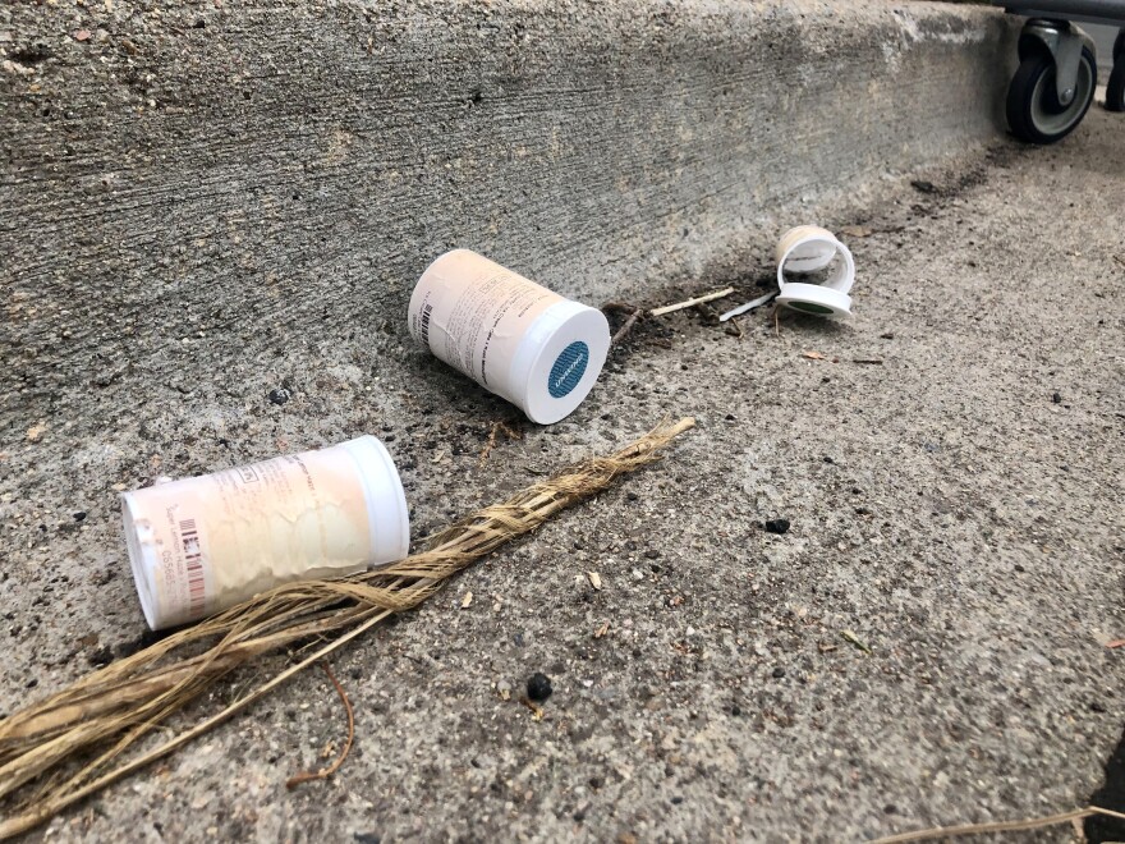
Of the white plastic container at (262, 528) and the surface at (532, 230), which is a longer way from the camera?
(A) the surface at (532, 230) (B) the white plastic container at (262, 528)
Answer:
(A)
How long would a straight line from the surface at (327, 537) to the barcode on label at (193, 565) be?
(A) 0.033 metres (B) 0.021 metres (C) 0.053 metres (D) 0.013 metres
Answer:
(A)
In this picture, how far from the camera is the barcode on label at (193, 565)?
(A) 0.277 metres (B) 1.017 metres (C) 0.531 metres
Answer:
(A)
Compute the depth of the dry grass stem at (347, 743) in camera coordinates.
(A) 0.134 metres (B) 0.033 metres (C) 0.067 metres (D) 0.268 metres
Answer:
(D)
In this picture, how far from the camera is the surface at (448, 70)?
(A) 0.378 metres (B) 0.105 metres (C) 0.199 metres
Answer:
(A)
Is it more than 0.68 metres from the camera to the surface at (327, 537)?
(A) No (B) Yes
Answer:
(A)
